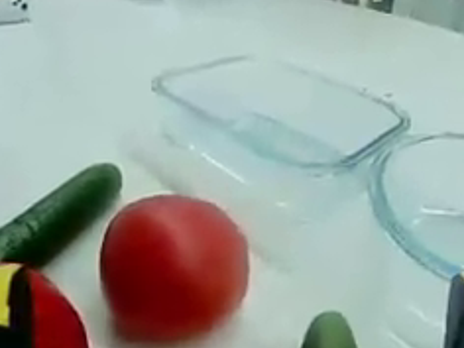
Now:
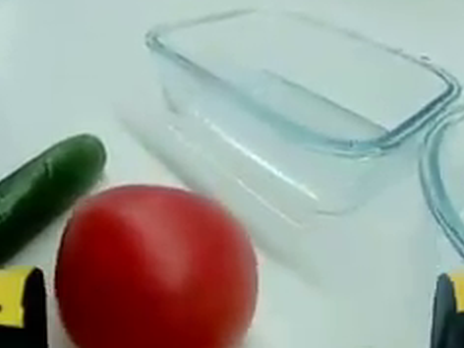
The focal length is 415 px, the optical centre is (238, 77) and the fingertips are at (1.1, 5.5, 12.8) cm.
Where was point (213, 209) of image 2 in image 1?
[216, 212]
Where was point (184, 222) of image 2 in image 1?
[197, 220]
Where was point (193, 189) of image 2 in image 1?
[198, 199]
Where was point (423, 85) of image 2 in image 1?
[378, 119]
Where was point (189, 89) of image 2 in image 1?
[184, 124]
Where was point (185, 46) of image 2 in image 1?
[181, 89]
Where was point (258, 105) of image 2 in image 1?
[241, 137]
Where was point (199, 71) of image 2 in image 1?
[192, 110]
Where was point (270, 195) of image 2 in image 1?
[250, 208]
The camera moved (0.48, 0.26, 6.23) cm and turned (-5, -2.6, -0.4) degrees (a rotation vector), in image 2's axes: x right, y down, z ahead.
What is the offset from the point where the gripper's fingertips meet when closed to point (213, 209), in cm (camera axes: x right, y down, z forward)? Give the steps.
In image 1: (216, 212)
Lens distortion: small
Corrected for the turn = (216, 212) rotated by (5, 2.6, 0.4) degrees = (234, 173)
Shift in y = 173 − 209 = -36 px
Pixels from centre = 173 − 77 = 96 px
Depth = (focal length × move down − pixels from centre × move ahead) ÷ shift = (415 × 0.26 − 96 × 6.23) ÷ (-36) = (107.9 − 598.08) ÷ (-36) = -490.18 ÷ (-36) = 13.6 cm
Right of the camera ≈ -0.9 cm
Down from the camera ≈ 4.5 cm
From the fingertips = (right, down, depth) − fingertips = (-0.9, 4.5, 13.6) − (1.1, 5.5, 12.8) = (-2.0, -1.0, 0.8) cm
Between the fingers? maybe
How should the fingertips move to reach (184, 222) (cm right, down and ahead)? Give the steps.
In image 1: (197, 220)
Lens distortion: small
Corrected for the turn = (197, 220) rotated by (5, 2.6, 0.4) degrees = (216, 180)
Shift in y = 180 − 222 = -42 px
Pixels from centre = 180 − 77 = 103 px
Depth = (focal length × move down − pixels from centre × move ahead) ÷ shift = (415 × 0.26 − 103 × 6.23) ÷ (-42) = (107.9 − 641.69) ÷ (-42) = -533.79 ÷ (-42) = 12.7 cm
Right of the camera ≈ -1.7 cm
Down from the camera ≈ 4.7 cm
From the fingertips = (right, down, depth) − fingertips = (-1.7, 4.7, 12.7) − (1.1, 5.5, 12.8) = (-2.8, -0.8, -0.1) cm
Between the fingers? maybe
